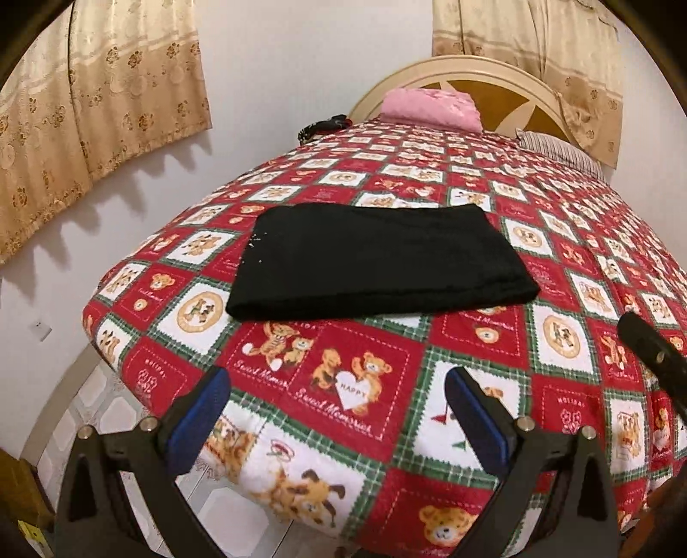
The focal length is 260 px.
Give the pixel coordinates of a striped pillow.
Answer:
(558, 150)

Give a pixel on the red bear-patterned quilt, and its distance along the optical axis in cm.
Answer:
[430, 180], 47.2 cm

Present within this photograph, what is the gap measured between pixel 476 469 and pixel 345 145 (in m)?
0.887

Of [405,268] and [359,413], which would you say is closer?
[359,413]

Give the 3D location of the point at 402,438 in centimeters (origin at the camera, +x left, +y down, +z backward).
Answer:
(-4.3, 9.4, -14.6)

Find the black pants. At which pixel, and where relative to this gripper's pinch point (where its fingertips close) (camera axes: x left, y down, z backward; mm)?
(369,261), offset (-30, -62, -98)

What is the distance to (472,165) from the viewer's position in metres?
0.593

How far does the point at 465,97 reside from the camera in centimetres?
111.4

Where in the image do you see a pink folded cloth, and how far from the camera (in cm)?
[430, 107], 107.3 cm

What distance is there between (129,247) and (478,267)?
1314 millimetres

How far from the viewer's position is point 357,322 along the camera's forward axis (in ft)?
0.720

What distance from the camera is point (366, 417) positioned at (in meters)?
0.160

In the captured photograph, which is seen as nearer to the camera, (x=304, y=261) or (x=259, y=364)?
(x=259, y=364)

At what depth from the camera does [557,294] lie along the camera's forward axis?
225mm

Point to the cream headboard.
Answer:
(472, 72)

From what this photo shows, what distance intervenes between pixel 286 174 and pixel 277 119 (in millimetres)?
1511

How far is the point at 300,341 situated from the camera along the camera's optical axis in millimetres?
207

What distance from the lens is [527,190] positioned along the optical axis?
1.478ft

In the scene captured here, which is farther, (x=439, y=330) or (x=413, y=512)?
(x=439, y=330)

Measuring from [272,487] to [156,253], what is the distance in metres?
0.351

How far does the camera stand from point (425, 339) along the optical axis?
0.658ft

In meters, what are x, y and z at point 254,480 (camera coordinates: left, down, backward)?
(0.052, 0.122, -0.132)
